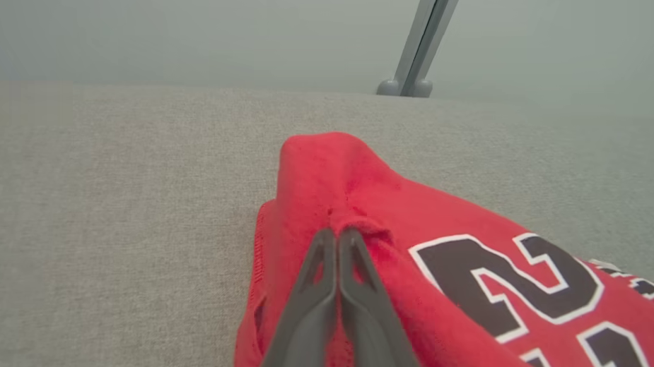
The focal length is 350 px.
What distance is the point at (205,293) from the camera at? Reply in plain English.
The depth is 0.163 metres.
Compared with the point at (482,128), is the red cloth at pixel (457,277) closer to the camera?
yes
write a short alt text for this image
A gripper pinches a red garment with dark, white-outlined lettering on a grey fabric-like surface.
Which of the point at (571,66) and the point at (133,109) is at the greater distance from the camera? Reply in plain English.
Farther: the point at (571,66)
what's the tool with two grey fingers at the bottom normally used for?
It's a gripper, used for grasping and moving objects.
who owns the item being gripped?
Can't tell from the photo.
